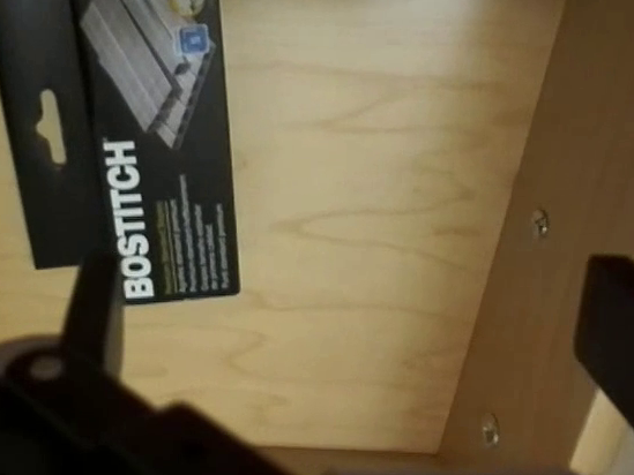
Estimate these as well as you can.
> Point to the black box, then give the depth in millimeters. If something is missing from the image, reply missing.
(164, 118), 247 millimetres
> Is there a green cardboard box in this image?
no
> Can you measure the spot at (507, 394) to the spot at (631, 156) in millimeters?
roughly 107 millimetres
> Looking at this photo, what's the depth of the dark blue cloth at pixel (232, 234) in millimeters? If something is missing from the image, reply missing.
missing
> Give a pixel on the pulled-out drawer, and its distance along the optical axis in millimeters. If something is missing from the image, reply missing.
(378, 152), 299 millimetres
